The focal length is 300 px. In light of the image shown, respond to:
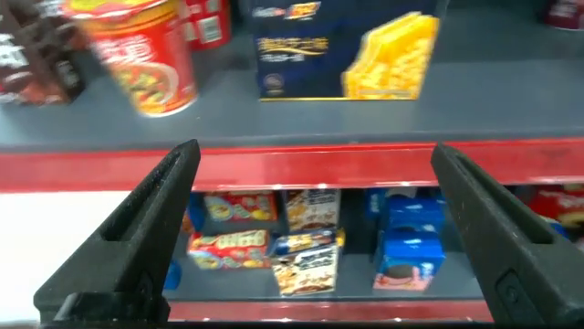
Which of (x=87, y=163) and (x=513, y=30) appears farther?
(x=513, y=30)

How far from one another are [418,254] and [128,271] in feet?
1.62

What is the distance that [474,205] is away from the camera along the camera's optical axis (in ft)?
0.32

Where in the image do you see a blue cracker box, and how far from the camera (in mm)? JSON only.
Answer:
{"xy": [342, 47], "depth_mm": 265}

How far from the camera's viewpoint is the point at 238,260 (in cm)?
58.6

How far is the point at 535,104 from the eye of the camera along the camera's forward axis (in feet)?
0.95

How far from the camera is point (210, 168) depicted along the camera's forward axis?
0.28 m

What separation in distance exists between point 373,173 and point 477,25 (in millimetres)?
305

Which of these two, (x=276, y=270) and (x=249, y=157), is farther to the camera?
(x=276, y=270)

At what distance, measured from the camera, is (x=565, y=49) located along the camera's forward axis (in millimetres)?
361

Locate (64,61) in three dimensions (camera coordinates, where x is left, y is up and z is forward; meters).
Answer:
(0.240, 0.113, 0.320)

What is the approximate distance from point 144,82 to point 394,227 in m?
0.45

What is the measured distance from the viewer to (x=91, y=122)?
0.30 metres

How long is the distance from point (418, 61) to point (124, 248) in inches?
10.85

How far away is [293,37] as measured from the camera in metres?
0.26

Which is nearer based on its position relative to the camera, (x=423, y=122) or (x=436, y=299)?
(x=423, y=122)

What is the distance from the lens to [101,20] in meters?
0.23

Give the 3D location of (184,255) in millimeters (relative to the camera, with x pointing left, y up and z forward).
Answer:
(218, -178, 620)
